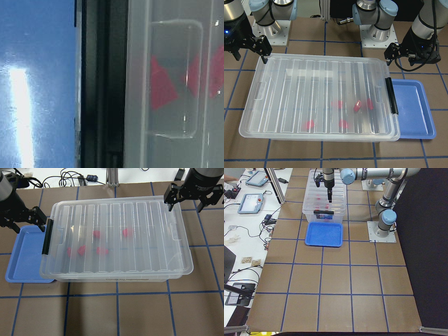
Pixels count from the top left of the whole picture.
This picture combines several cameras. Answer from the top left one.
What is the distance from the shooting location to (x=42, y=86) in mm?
437

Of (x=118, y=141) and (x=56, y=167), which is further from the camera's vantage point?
(x=56, y=167)

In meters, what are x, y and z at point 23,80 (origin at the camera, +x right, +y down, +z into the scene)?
(-0.104, -0.005, 0.435)

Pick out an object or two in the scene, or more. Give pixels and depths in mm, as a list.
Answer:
- black latch bar (103,70): 269 mm

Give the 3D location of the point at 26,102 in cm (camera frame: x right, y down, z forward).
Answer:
(-10.2, 2.2, 43.8)

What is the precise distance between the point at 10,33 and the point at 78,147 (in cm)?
20.1

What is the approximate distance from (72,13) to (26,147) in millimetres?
168

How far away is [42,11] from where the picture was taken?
0.427m

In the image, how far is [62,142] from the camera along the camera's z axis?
444mm

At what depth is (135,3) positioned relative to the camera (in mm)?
269

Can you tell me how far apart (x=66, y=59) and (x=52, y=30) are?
0.036m

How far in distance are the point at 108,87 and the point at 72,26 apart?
0.582ft

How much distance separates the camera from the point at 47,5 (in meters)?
0.427

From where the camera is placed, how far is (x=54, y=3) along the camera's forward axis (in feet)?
1.400

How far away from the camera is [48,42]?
43.2 cm

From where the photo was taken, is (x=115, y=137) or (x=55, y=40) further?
(x=55, y=40)

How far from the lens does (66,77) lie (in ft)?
1.434
